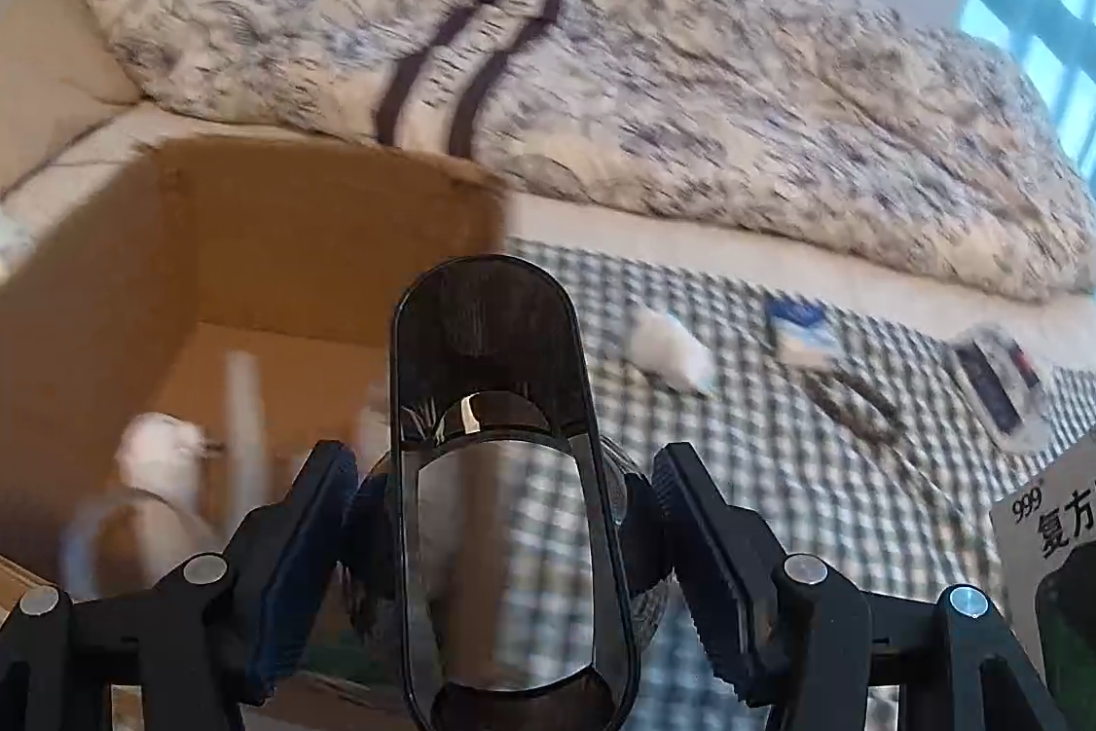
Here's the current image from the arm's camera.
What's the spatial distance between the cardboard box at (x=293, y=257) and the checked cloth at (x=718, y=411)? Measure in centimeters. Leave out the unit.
28.8

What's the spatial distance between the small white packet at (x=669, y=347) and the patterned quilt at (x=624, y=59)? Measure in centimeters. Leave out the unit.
51.7

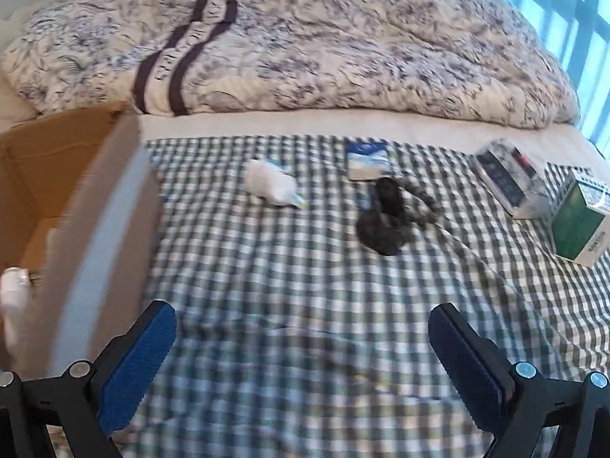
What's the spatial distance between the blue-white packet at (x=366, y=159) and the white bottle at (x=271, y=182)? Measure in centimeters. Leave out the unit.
11.9

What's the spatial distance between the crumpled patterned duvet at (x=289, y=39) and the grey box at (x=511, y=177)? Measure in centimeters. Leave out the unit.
52.9

